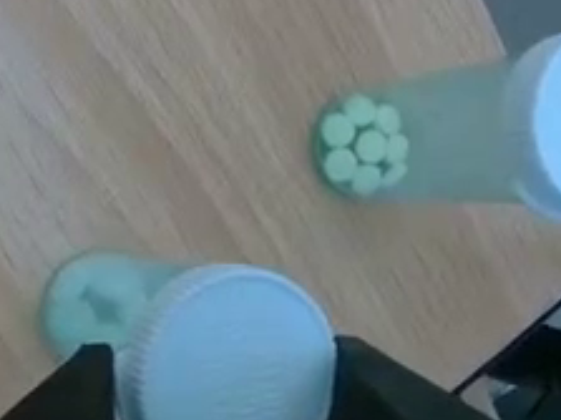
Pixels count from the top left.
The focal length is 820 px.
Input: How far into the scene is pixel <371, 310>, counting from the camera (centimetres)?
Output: 17.7 cm
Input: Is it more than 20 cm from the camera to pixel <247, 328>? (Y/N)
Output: N
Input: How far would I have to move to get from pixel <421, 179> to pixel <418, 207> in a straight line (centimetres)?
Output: 2.4 cm
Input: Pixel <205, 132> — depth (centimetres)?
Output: 15.8 cm
